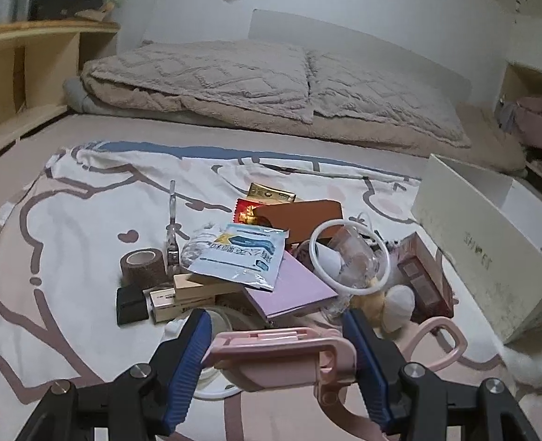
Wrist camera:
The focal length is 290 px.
<question>Which is farther out, the pink plastic holder at column 278, row 357 or the spot at pixel column 261, row 173?
(A) the pink plastic holder at column 278, row 357
(B) the spot at pixel column 261, row 173</question>
<answer>B</answer>
<question>Which is farther out, the patterned blanket at column 43, row 258 or the spot at pixel column 325, row 423?
(A) the spot at pixel column 325, row 423
(B) the patterned blanket at column 43, row 258</question>
<answer>B</answer>
<question>Which is farther out, the spot at pixel column 292, row 385 or the spot at pixel column 204, row 39?
(A) the spot at pixel column 292, row 385
(B) the spot at pixel column 204, row 39</question>
<answer>B</answer>
<question>Which is farther out, the spot at pixel column 386, row 131 or the spot at pixel column 270, row 382?
(A) the spot at pixel column 270, row 382
(B) the spot at pixel column 386, row 131</question>
<answer>B</answer>
<question>What's the camera depth reading for the spot at pixel column 296, row 30?
(A) 98 centimetres
(B) 141 centimetres
(C) 202 centimetres</question>
<answer>A</answer>
